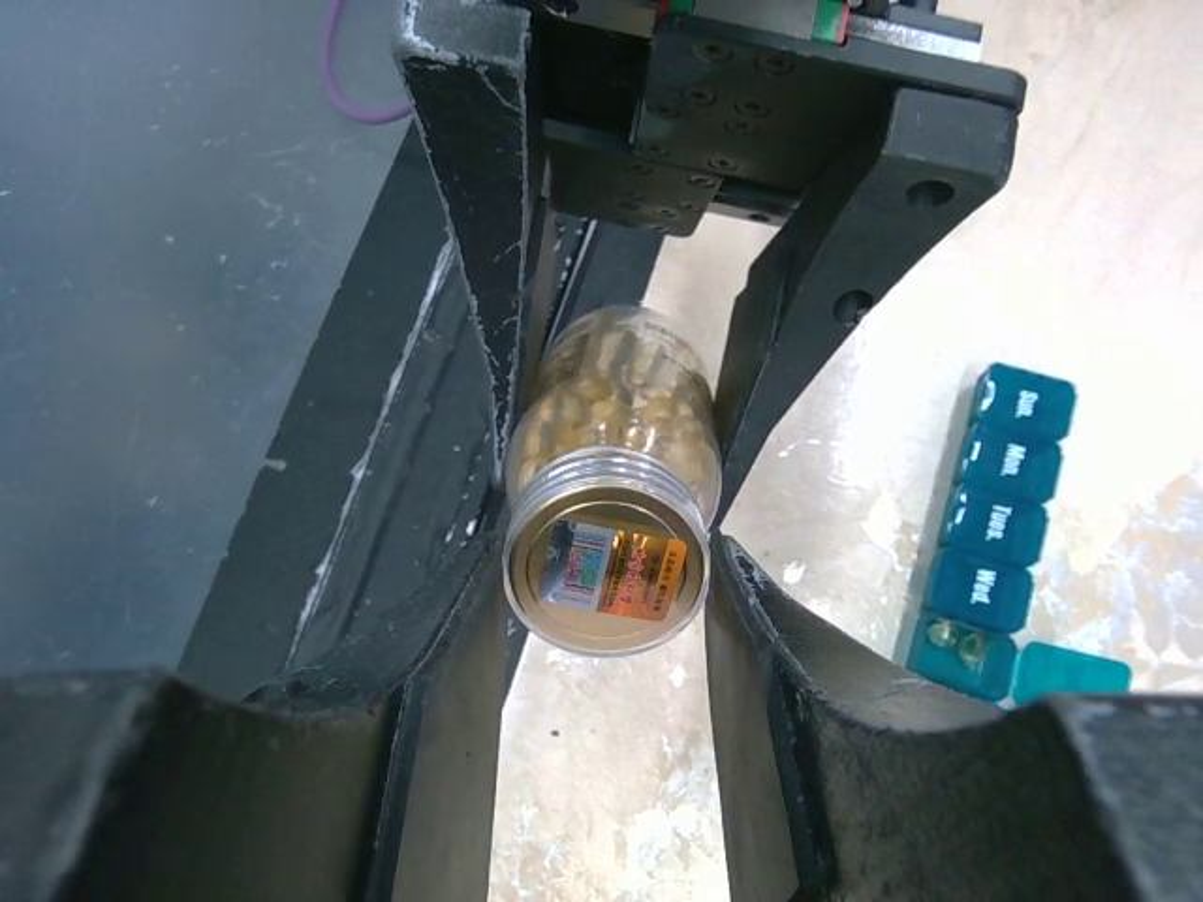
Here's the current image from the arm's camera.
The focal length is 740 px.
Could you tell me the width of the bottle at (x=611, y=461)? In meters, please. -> About 0.048 meters.
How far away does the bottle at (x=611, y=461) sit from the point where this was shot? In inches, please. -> The camera is 5.6 inches from the bottle at (x=611, y=461).
